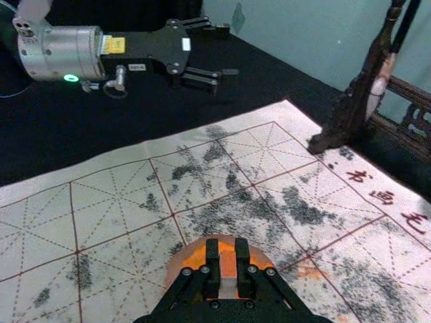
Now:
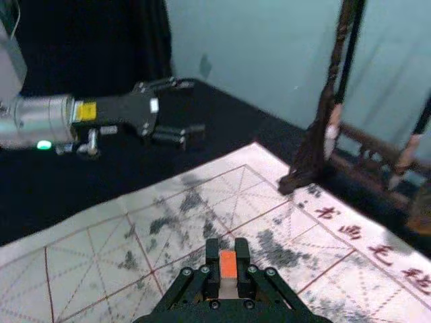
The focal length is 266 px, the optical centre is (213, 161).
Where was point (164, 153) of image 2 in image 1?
[190, 103]
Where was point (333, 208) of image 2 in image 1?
[365, 172]
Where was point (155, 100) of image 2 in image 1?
[187, 40]
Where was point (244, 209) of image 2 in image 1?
[270, 164]
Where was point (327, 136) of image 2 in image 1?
[373, 91]
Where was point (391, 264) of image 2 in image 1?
[424, 232]
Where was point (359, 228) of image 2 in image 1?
[392, 194]
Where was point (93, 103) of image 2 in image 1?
[122, 37]
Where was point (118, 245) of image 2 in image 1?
[140, 187]
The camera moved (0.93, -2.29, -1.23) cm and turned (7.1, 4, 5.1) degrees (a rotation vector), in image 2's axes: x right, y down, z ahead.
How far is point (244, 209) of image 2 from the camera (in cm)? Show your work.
Match in image 1: (270, 164)
Lens distortion: small
Corrected for the turn = (270, 164) rotated by (-7.1, -4, -5.1) degrees = (253, 193)
Shift in y = 193 - 209 = -16 px
Pixels from centre = 193 - 161 = 32 px
Depth = (focal length * move down - pixels from centre * move ahead) / shift = (266 * (-2.29) - 32 * (-1.23)) / (-16) = (-609.14 - (-39.36)) / (-16) = -569.78 / (-16) = 35.6 cm
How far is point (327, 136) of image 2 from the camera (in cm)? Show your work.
Match in image 1: (373, 91)
Lens distortion: small
Corrected for the turn = (373, 91) rotated by (-7.1, -4, -5.1) degrees = (340, 115)
Shift in y = 115 - 136 = -21 px
Pixels from centre = 115 - 161 = -46 px
Depth = (focal length * move down - pixels from centre * move ahead) / shift = (266 * (-2.29) - (-46) * (-1.23)) / (-21) = (-609.14 - 56.58) / (-21) = -665.72 / (-21) = 31.7 cm
